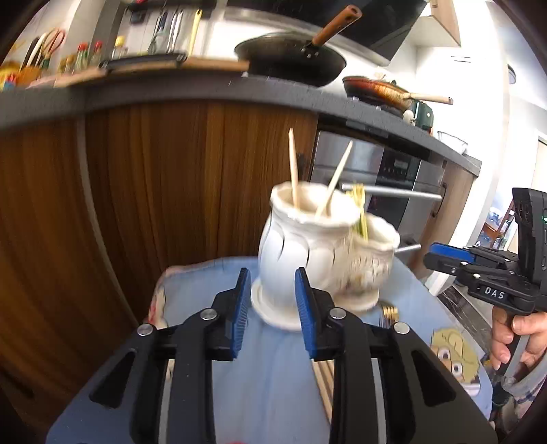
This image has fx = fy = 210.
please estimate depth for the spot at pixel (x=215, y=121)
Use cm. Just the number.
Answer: 32.8
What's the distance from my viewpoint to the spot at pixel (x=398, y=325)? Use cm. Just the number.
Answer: 6.5
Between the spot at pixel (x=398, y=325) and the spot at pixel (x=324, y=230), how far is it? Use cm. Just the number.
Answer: 10.2
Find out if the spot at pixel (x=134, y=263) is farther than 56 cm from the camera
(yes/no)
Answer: no
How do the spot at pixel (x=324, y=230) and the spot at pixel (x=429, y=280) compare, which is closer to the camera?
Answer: spot at pixel (x=324, y=230)
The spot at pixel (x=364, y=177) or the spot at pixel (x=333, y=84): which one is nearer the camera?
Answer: spot at pixel (x=364, y=177)
